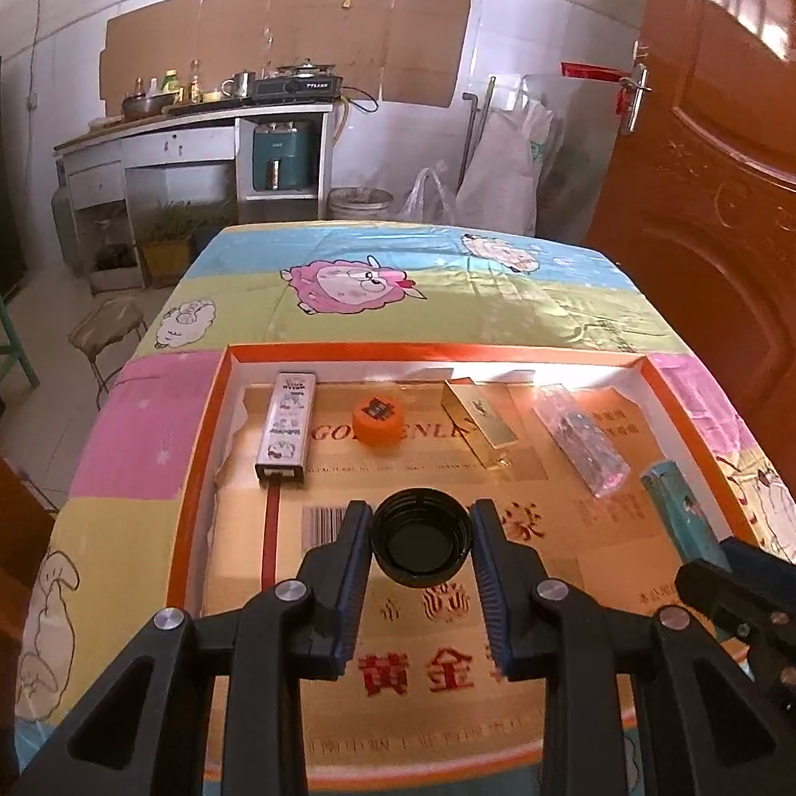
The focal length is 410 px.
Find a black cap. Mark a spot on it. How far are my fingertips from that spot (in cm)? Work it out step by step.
Where the fingertips would meet: pixel (422, 513), depth ~ 13.1 cm
Black cap: pixel (421, 531), depth ~ 12.3 cm
Ahead = object depth - fingertip depth = 12.3 - 13.1 = -0.8 cm
Right of the fingertips ~ 0.0 cm
Down from the fingertips ~ 0.4 cm
Distance = sqrt(ahead**2 + right**2 + down**2) = sqrt((-0.8)**2 + 0.0**2 + 0.4**2) = 0.9 cm
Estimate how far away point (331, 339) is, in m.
0.302
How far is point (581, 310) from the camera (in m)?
0.393
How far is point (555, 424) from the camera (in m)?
0.247
